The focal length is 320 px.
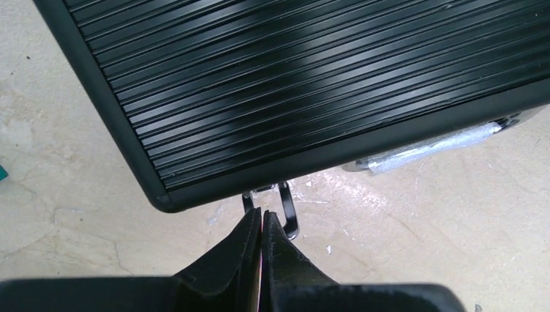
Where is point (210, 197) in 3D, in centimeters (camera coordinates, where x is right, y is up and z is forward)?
(-2.9, -1.9, 14.1)

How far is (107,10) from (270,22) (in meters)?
0.06

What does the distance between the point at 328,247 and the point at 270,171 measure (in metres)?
0.12

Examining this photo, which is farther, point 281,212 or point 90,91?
point 281,212

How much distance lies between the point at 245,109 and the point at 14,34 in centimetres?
14.9

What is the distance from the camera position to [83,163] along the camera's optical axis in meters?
0.21

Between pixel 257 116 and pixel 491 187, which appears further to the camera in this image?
pixel 491 187

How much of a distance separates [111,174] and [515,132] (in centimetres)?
26.4

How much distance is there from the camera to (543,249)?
233 millimetres

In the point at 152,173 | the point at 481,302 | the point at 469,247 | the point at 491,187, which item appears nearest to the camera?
the point at 152,173

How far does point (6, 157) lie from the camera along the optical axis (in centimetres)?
20.5

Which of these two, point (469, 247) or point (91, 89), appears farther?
point (469, 247)

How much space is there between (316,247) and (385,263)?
0.06 meters

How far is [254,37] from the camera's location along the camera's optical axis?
0.378 feet

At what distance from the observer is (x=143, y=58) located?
0.12 m

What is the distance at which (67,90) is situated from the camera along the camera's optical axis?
188mm

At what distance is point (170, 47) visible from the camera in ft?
0.38

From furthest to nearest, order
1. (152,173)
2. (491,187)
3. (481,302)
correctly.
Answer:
(481,302), (491,187), (152,173)

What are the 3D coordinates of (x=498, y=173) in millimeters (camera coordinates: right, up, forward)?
(151, -12, 207)

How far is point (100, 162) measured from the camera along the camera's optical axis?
207 millimetres

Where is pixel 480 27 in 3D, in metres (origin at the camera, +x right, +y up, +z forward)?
(0.075, 0.047, 0.113)

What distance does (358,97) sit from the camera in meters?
0.12

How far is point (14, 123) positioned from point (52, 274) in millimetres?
126
